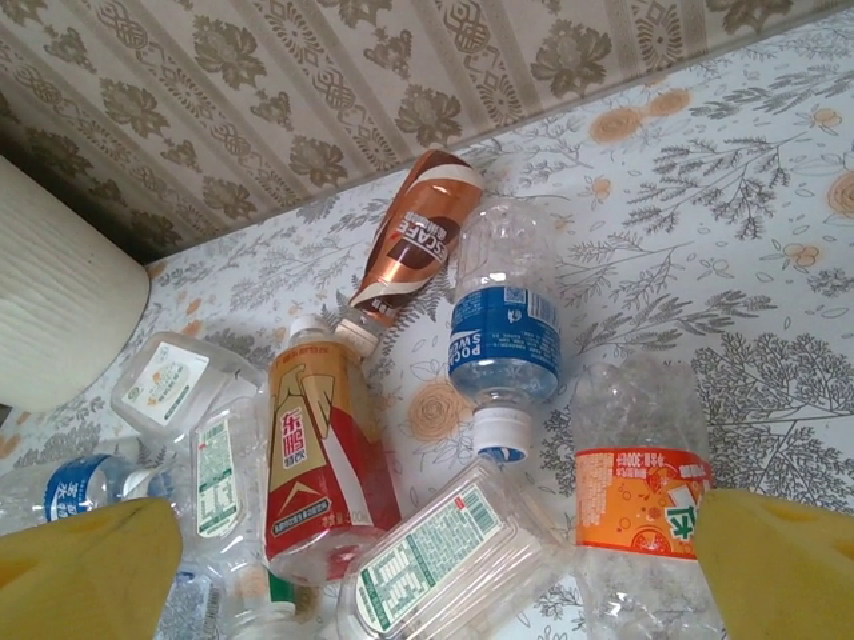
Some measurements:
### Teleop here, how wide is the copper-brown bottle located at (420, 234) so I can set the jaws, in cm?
It's about 5.2 centimetres across.

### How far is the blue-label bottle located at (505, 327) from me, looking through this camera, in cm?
I'd say 27.9 centimetres.

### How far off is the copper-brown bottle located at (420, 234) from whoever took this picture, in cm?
I'd say 38.0 centimetres.

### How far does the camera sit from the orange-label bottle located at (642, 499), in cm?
Looks like 20.8 centimetres.

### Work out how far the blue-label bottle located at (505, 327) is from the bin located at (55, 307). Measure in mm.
Close to 470 millimetres.

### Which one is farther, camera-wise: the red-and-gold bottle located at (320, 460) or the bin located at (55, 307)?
The bin.

